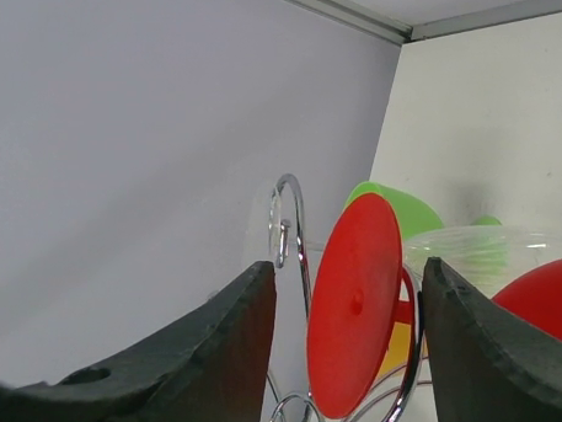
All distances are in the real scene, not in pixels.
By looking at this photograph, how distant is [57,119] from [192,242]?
23.7cm

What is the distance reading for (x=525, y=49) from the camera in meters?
0.575

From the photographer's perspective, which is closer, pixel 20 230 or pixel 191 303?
pixel 20 230

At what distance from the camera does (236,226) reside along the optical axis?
806 mm

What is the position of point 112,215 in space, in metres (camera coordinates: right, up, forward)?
(-0.221, -0.006, 0.745)

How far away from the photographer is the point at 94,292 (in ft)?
2.477

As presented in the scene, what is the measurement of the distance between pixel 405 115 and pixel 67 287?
52.7 cm

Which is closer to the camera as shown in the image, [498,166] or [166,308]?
[498,166]

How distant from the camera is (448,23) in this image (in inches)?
28.48

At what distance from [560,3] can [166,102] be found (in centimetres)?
50.7

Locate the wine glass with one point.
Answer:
(354, 304)

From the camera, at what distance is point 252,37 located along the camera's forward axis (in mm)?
768

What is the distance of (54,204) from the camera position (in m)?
0.719

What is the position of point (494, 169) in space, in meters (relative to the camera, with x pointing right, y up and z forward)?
(0.248, 0.048, 0.587)

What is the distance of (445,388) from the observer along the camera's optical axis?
10.8cm

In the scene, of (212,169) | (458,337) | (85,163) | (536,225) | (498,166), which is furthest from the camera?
(212,169)

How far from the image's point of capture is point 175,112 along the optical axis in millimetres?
749

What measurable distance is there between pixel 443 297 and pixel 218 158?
0.684m
